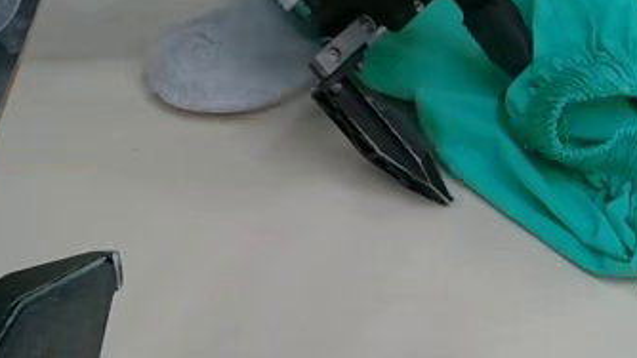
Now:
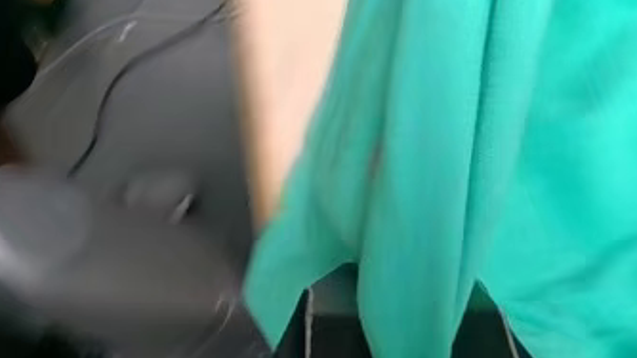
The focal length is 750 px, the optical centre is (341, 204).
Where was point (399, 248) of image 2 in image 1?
moved
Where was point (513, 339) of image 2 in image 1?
on the gripper
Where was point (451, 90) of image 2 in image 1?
moved
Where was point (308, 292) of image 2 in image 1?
on the gripper
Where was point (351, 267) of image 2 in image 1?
on the gripper
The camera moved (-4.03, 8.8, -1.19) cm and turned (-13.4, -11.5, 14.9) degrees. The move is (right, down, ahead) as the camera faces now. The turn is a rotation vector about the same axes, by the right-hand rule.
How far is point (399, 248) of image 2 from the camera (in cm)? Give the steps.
Same point in image 1: it moved, so can't triangulate
Depth by eye ≈ 6.9 cm
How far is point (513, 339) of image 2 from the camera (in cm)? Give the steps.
Same point in image 1: it moves with the camera, so can't triangulate
Depth by eye ≈ 7.1 cm
